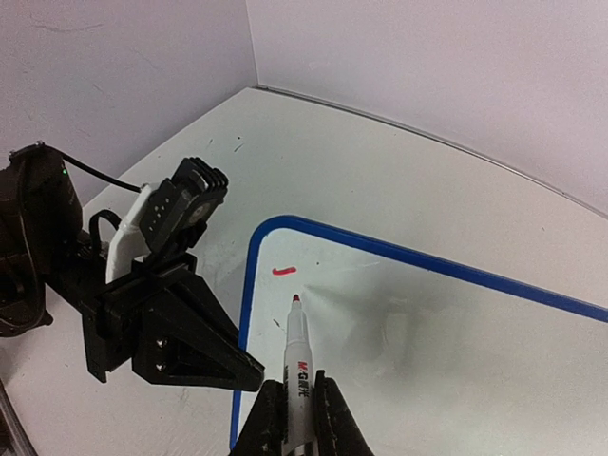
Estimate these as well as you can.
<question>For this photo, is the marker seen at [300, 366] or the glossy white whiteboard seen at [427, 332] closer to the camera?</question>
<answer>The marker</answer>
<question>Compute the depth of the spot at pixel [101, 38] in camera coordinates. Use centimeters.</question>
<answer>39.8 cm</answer>
<question>Along the viewing direction, how far away is the spot at pixel [142, 370]? Use centimeters.</question>
<answer>17.9 cm</answer>
<question>Compared to the spot at pixel [416, 38], how much farther from the lens is the spot at pixel [274, 131]? Use centimeters.</question>
<answer>11.4 cm</answer>
<question>Looking at this photo, what's the depth of the spot at pixel [243, 156]? Use centimeters.</question>
<answer>51.9 cm</answer>
<question>Estimate how far from the lens the spot at pixel [240, 22] is. Use centimeters.</question>
<answer>61.8 cm</answer>
